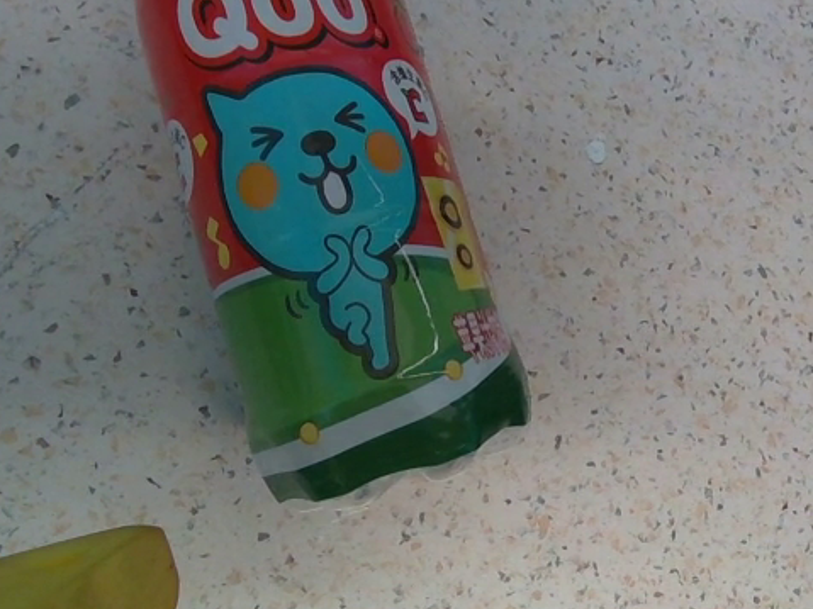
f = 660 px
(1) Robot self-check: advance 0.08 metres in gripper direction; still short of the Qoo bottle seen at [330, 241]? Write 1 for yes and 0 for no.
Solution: 0
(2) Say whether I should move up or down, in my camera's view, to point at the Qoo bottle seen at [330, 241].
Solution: up
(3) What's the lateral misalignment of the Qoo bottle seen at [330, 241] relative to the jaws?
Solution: 0.033 metres to the left
